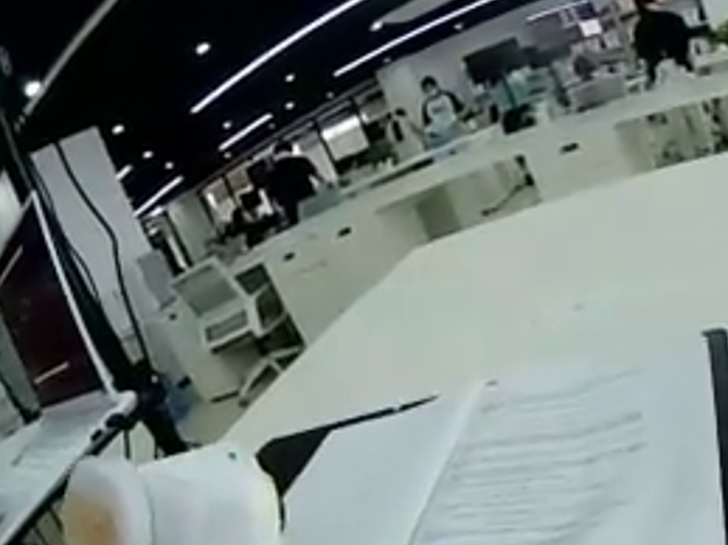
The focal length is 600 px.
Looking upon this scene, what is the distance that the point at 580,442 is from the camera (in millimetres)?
339

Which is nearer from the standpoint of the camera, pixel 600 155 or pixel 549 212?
pixel 549 212

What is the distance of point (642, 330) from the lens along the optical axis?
0.454 m

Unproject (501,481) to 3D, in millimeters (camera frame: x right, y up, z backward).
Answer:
(83, -129, -342)

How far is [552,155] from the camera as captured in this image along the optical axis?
235.3 cm

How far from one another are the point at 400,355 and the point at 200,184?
19.544 ft

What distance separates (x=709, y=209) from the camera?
66.3 centimetres

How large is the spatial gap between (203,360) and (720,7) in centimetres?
593.7

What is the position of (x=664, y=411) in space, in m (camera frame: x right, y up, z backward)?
(0.184, -0.083, -0.323)

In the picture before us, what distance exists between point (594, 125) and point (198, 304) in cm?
239.7

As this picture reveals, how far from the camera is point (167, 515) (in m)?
0.159

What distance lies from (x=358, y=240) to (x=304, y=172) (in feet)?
7.588

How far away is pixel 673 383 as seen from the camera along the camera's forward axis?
34.7 cm

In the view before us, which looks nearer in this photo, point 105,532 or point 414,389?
point 105,532

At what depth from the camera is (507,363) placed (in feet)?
1.717

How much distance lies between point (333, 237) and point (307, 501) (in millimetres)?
2414

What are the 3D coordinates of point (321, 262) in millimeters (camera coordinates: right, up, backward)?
(-204, 51, -2869)

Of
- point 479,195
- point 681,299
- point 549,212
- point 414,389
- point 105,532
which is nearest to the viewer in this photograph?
point 105,532

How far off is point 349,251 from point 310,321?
1.427 feet

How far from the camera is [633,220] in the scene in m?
0.762

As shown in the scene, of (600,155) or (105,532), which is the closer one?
(105,532)

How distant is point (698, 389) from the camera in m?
0.328

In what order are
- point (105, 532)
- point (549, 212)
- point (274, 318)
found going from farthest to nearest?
point (274, 318) > point (549, 212) > point (105, 532)
